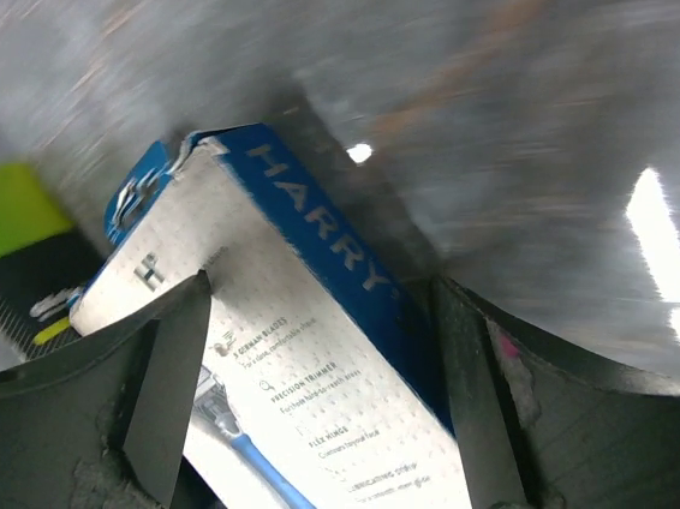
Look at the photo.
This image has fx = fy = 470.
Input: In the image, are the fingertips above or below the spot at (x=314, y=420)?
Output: above
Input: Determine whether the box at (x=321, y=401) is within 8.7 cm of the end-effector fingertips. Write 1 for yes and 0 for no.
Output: 1
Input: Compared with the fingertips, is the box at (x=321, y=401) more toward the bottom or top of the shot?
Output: bottom
